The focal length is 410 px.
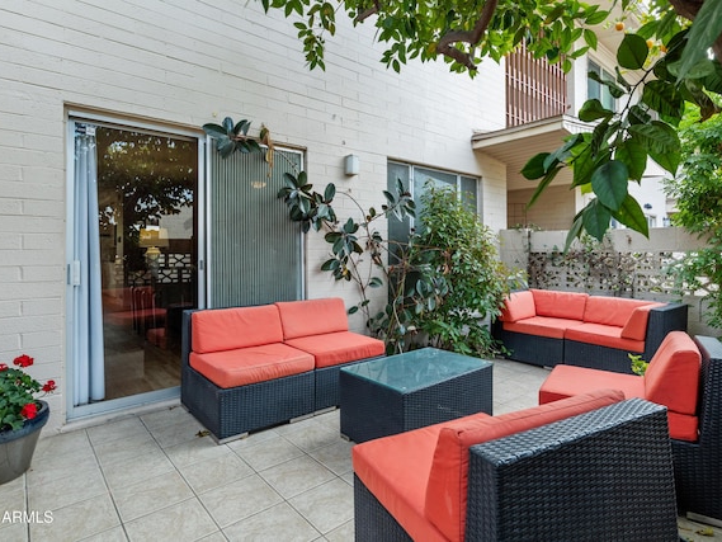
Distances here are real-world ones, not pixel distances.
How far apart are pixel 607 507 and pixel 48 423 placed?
3.57 m

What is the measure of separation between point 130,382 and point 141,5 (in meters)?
3.17

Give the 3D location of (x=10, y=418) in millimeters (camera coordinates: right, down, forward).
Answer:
(-2014, 848, 2401)

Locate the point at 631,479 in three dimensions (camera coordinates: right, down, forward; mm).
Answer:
(855, 658, 1284)

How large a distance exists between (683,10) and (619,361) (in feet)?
14.1

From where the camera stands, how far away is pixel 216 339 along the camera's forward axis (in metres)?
3.41

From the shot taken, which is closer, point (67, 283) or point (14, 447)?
point (14, 447)

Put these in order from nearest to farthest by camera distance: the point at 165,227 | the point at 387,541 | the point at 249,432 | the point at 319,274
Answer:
the point at 387,541
the point at 249,432
the point at 165,227
the point at 319,274

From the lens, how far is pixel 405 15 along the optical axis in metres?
2.35

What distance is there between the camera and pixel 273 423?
314cm

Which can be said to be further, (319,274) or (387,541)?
(319,274)

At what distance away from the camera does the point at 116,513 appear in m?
2.15

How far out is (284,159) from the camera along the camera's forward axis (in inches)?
171

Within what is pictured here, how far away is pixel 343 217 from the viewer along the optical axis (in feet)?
15.4

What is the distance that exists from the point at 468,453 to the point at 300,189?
11.2 feet

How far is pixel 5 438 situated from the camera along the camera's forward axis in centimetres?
237

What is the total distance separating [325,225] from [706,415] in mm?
3499

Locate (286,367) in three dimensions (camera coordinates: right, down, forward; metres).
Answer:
(-0.57, 0.74, 3.16)

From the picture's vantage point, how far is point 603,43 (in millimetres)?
8461

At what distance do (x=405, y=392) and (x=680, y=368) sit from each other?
4.70 feet

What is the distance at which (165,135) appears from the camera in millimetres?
3658

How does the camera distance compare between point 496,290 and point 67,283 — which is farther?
point 496,290

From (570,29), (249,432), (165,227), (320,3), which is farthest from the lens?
(165,227)
